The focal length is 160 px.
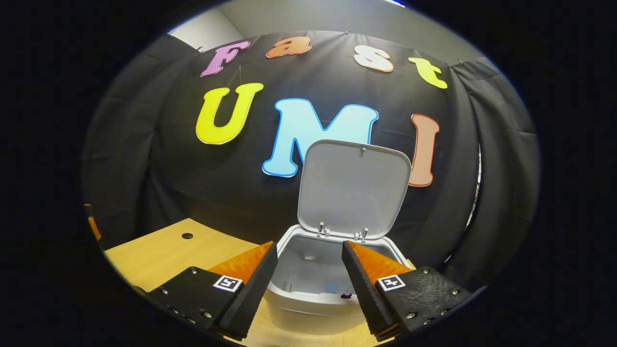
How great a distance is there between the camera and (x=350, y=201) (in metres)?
0.25

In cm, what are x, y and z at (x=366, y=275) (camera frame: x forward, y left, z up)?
(7.7, -3.8, -7.3)

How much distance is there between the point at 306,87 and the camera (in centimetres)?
45.7

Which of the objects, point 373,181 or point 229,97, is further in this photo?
point 229,97

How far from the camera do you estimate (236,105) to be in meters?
0.47

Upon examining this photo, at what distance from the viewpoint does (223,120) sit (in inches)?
18.90

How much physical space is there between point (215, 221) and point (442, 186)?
38.42 inches

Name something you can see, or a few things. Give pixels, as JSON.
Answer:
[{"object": "grey desktop bin", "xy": [313, 299]}]

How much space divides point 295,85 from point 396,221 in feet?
2.24

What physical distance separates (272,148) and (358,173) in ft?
1.05

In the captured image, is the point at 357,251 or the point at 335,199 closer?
the point at 357,251

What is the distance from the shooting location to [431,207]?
0.47m

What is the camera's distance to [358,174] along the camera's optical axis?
0.24 metres

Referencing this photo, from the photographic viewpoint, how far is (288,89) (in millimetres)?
463

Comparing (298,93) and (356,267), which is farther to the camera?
(298,93)

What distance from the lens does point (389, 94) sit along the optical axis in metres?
0.43

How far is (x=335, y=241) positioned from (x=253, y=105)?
546mm

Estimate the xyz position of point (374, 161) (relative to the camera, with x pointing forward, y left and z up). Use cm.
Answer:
(23.3, -10.5, 3.2)
